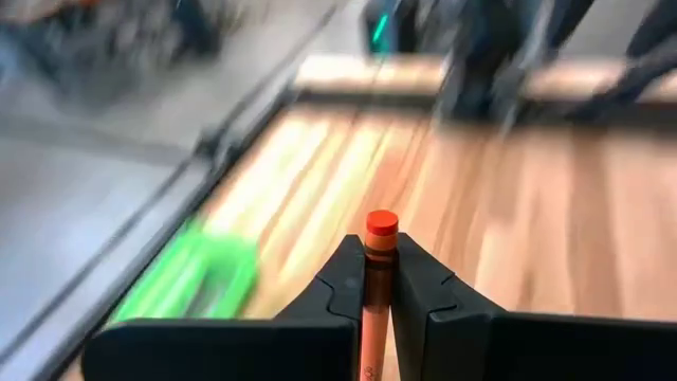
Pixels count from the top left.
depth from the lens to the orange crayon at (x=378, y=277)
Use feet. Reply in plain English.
Roughly 0.3 feet from the viewpoint.
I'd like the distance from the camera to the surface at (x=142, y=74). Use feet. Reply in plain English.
Close to 11.2 feet.
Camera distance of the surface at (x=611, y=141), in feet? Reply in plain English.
About 1.6 feet.
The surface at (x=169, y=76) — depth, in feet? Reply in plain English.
The surface at (x=169, y=76) sits about 10.7 feet away.
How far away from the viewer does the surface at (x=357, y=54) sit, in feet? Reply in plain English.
Depth: 9.2 feet.
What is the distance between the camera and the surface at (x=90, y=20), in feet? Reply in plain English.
Close to 9.3 feet.
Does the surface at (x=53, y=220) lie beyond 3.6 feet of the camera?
Yes
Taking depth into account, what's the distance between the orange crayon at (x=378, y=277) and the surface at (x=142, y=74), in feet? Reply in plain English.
13.4 feet
